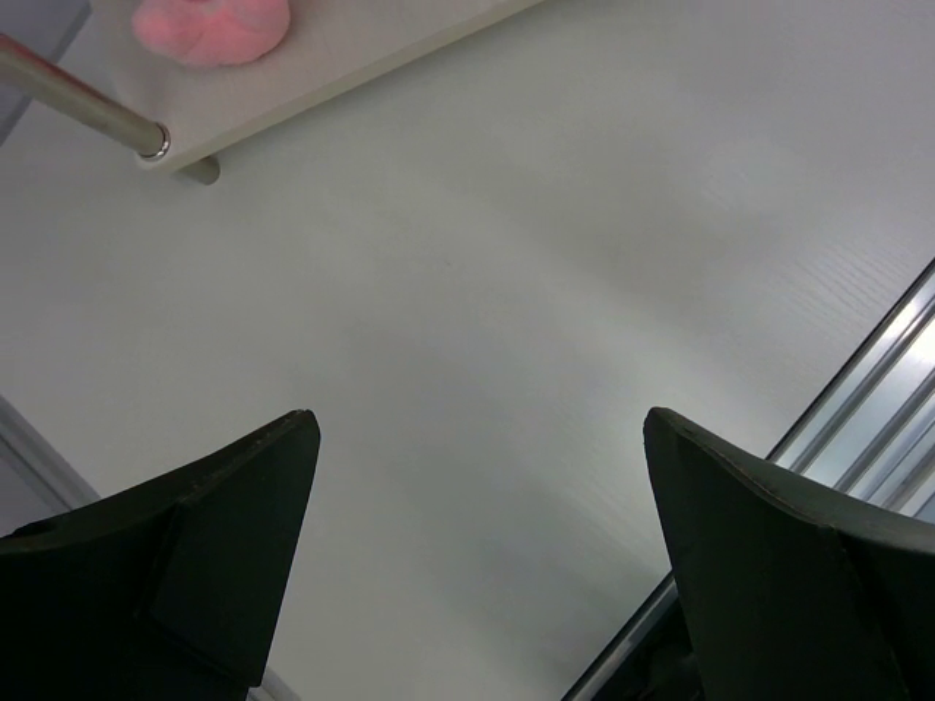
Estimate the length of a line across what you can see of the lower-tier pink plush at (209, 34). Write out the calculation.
Physical size ≈ 9.3 cm
Opposite edges: (135, 34), (285, 34)
Apparent size = 285 − 135 = 150 px
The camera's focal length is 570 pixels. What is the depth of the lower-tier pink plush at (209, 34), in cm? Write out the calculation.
Distance from the camera = focal length × physical size ÷ apparent size = 570 × 9.3 ÷ 150 = 35.3 cm
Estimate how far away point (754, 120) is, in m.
0.412
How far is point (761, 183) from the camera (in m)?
0.409
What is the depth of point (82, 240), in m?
0.517
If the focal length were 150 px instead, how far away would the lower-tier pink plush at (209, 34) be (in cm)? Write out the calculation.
Distance from the camera = focal length × physical size ÷ apparent size = 150 × 9.3 ÷ 150 = 9.3 cm
